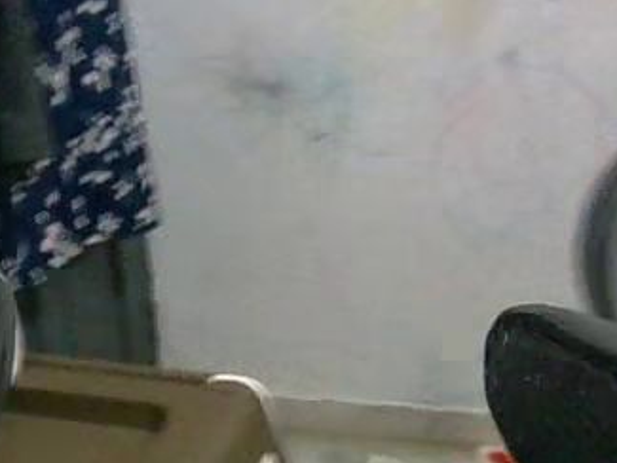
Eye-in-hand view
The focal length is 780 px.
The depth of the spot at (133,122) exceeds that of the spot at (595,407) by 101.6 centimetres.
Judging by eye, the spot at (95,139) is 103.4 centimetres from the camera.
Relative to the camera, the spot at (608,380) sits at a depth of 8.0 centimetres.
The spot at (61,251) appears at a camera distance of 100.7 centimetres.
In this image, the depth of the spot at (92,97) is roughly 101.5 centimetres.
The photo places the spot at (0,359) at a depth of 9.0 centimetres.
